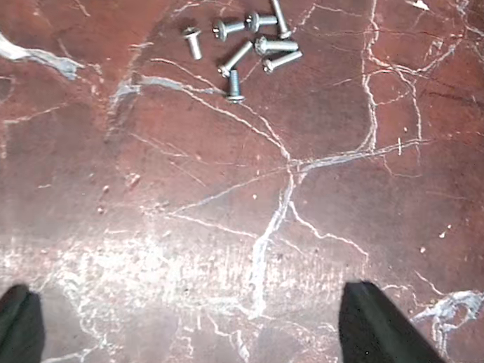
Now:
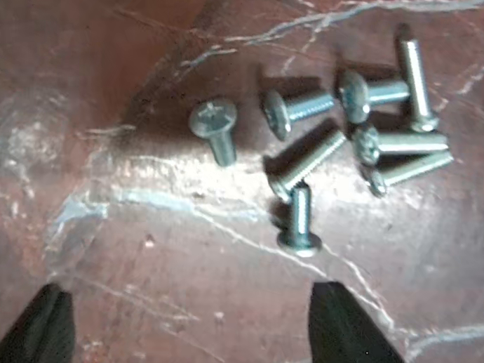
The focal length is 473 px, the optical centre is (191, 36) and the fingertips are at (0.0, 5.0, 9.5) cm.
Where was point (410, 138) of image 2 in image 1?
[281, 42]
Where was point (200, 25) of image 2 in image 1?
out of view
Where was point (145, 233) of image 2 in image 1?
[158, 103]
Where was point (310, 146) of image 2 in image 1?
[237, 49]
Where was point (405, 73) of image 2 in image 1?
[274, 13]
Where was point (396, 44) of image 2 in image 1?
[269, 0]
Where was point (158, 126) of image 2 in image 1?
[164, 43]
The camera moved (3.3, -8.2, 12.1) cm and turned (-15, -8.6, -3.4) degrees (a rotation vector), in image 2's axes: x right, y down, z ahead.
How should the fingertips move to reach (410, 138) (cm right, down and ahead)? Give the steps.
Same point in image 1: (281, 42)
Lens distortion: small
Corrected for the turn = (281, 42) rotated by (15, 8.6, 3.4) degrees = (365, -79)
Disparity in y = -79 - 138 = -217 px
Pixels from centre = -79 - 36 = -115 px
Depth = (focal length * move down - pixels from centre * move ahead) / disparity = (473 * (-8.2) - (-115) * 12.1) / (-217) = (-3878.6 - (-1391.5)) / (-217) = -2487.1 / (-217) = 11.5 cm
Right of the camera ~ 5.3 cm
Down from the camera ~ 2.3 cm
Offset = (right, down, depth) - fingertips = (5.3, 2.3, 11.5) - (0.0, 5.0, 9.5) = (5.3, -2.7, 2.0) cm
Would closing now pinch that exact spot? no
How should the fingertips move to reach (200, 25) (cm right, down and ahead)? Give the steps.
Same point in image 1: out of view, so can't triangulate
Estimated depth ~ 11.3 cm
Right of the camera = (x - centre x) * depth / focal length = (200 - 191) * 11.3 / 473 = 0.2 cm
Down from the camera = (y - centre y) * depth / focal length = (25 - 36) * 11.3 / 473 = -0.3 cm
Offset = (right, down, depth) - fingertips = (0.2, -0.3, 11.3) - (0.0, 5.0, 9.5) = (0.2, -5.3, 1.8) cm
Would closing now pinch that exact spot? no
